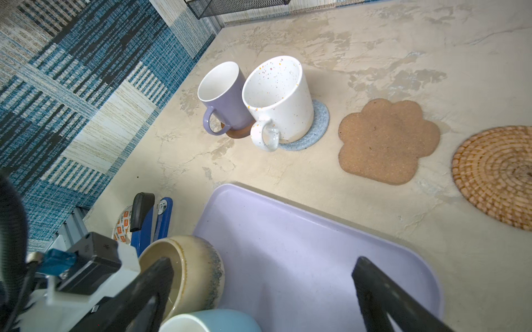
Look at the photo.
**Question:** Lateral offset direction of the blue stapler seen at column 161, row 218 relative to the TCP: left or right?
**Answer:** left

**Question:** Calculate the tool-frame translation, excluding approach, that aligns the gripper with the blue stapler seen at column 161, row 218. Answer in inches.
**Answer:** 8 left, 7 down

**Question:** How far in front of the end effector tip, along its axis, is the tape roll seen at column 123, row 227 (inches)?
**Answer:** 9

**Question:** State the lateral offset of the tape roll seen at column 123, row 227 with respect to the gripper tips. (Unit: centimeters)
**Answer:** 28 left

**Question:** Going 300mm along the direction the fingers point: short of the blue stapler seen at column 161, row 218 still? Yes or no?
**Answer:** No.

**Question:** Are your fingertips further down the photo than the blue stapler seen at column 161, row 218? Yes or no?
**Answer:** Yes.

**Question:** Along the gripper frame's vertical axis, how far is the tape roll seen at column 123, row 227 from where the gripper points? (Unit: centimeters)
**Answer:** 19 down

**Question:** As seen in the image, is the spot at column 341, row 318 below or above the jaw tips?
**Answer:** Below.

